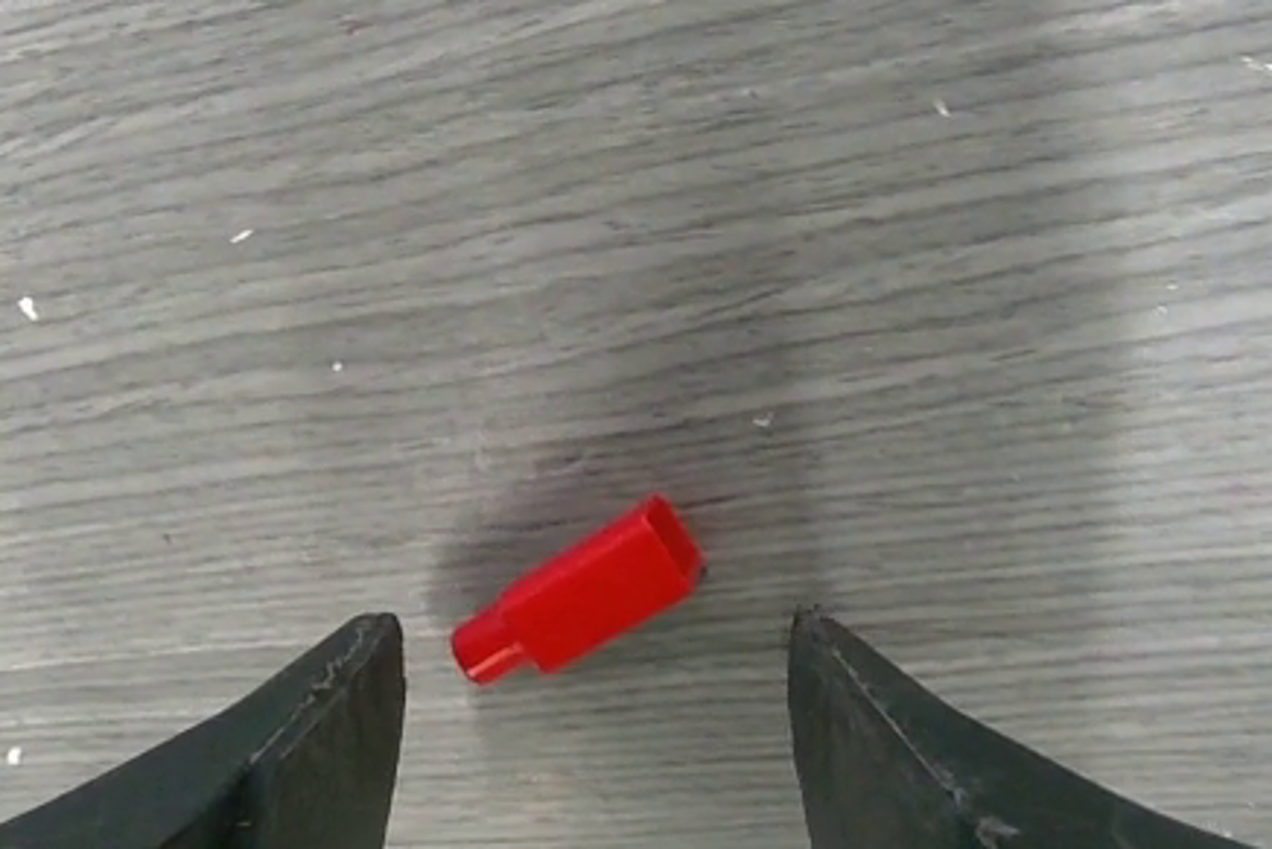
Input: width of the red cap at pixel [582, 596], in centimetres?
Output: about 1.2 cm
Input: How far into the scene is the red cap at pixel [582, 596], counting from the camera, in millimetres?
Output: about 143 mm
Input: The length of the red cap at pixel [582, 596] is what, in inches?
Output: about 1.4 in
